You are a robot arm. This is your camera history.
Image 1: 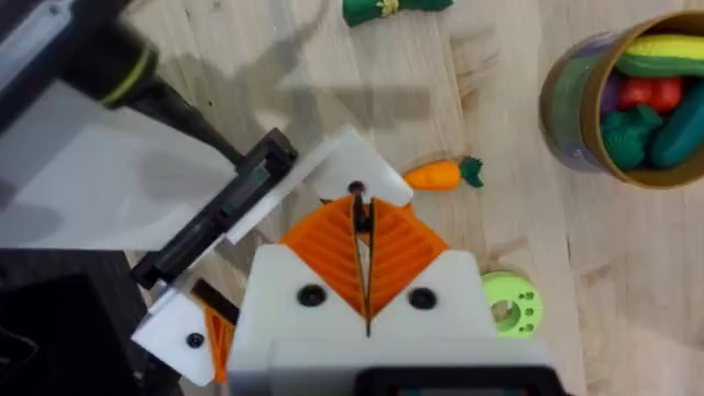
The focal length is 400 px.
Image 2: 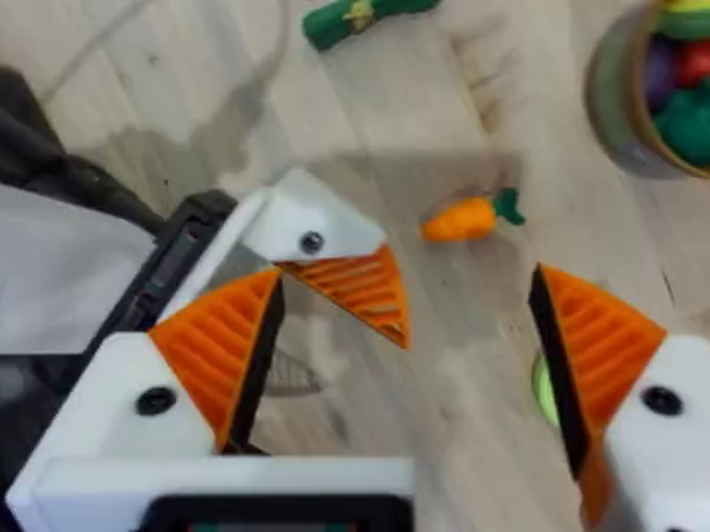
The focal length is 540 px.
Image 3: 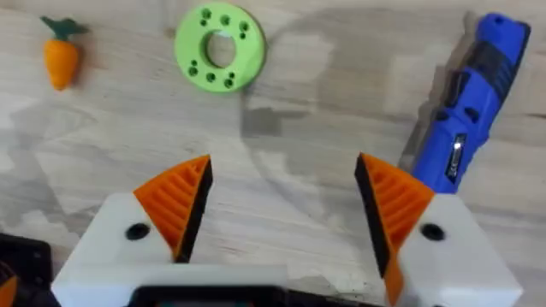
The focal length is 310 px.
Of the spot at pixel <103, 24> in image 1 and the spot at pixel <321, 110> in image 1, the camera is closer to the spot at pixel <103, 24> in image 1.
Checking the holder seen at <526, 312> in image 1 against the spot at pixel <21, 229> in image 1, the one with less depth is the spot at pixel <21, 229> in image 1.
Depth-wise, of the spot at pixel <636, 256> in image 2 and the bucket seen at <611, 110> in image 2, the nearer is the bucket seen at <611, 110> in image 2.
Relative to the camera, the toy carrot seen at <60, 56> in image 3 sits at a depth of 31.7 centimetres.
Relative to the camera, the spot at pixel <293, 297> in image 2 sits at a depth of 42.9 centimetres.
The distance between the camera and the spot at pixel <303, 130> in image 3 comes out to 34.4 centimetres.
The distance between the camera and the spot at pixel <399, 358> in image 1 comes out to 10.8 centimetres.
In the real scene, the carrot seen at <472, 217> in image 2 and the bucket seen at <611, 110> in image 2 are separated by 11.7 centimetres, point to point.
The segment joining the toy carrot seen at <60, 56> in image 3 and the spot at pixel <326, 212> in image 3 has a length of 32.9 centimetres.
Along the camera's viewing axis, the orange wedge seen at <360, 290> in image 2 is 25.0 centimetres out.
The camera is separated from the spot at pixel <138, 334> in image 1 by 22.5 centimetres.
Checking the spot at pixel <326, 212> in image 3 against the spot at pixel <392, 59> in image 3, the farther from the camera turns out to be the spot at pixel <326, 212> in image 3.
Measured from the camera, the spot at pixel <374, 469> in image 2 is 11.7 centimetres away.
